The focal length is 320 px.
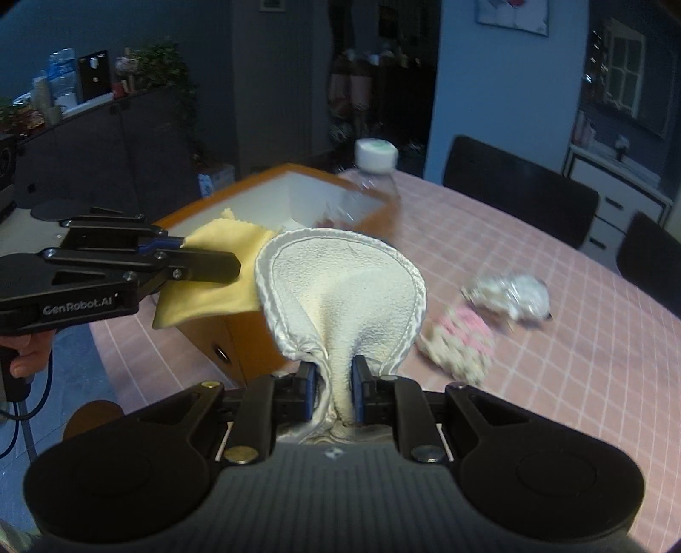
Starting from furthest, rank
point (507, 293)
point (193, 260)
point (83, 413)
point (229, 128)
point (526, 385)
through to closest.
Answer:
point (229, 128) → point (83, 413) → point (507, 293) → point (526, 385) → point (193, 260)

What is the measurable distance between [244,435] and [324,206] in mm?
483

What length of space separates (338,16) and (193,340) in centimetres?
306.4

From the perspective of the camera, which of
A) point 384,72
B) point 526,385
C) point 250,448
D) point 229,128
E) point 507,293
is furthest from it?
point 384,72

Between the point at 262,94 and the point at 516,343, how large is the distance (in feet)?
8.110

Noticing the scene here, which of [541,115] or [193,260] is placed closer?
[193,260]

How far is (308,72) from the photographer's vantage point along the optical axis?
2290mm

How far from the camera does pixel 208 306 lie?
0.176m

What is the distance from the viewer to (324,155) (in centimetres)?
287.4

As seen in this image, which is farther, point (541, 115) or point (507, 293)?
point (541, 115)

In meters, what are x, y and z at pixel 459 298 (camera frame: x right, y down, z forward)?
(0.183, 0.017, 0.455)

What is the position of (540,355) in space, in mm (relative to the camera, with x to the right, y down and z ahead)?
(280, 95, 370)

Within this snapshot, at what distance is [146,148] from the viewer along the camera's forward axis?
56.16 inches

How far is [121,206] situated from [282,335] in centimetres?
191.4

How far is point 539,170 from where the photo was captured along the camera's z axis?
2.082 ft

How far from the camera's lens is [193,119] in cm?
157.4

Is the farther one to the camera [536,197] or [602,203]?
[602,203]

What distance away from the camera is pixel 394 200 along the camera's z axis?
27.8cm

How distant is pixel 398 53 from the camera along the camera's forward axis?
2685 millimetres

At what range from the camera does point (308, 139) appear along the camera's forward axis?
268.7 cm

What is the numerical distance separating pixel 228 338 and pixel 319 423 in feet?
0.544

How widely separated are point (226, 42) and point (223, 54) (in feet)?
0.316

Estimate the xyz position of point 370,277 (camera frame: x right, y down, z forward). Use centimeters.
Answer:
(1.8, -0.5, 17.3)
